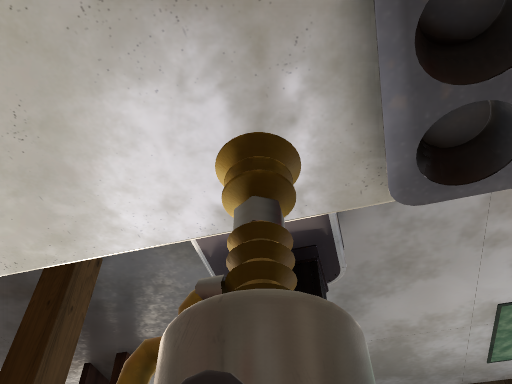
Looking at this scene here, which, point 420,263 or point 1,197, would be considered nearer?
point 1,197

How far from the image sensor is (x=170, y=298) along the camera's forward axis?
2.066 metres

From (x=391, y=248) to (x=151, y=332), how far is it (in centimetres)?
132.5

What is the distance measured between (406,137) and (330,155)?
0.065 metres

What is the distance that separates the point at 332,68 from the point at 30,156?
23.1 cm

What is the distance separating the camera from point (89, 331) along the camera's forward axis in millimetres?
2268

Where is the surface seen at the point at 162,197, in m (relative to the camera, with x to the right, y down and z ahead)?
(-0.078, 0.005, 0.356)

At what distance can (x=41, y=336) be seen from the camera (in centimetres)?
144.5

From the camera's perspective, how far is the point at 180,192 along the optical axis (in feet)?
1.156

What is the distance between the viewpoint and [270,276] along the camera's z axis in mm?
90

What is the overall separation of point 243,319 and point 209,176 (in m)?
0.277

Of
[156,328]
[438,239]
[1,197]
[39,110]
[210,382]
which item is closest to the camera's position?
[210,382]

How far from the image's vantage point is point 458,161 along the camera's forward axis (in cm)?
31.7

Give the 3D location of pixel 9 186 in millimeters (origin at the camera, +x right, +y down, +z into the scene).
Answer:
(-198, -4, 345)

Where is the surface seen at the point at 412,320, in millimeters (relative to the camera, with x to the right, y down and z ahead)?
(819, 673, 2243)

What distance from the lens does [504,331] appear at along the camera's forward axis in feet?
7.618

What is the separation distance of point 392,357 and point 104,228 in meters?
2.529

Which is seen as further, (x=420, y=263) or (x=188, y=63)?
(x=420, y=263)

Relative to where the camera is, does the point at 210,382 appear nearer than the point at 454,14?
Yes

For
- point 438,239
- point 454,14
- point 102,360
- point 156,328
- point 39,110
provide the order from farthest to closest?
point 102,360 > point 156,328 > point 438,239 > point 39,110 > point 454,14

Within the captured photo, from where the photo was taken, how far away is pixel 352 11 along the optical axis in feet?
0.832

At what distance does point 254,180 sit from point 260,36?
0.180m

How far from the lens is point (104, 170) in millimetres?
335
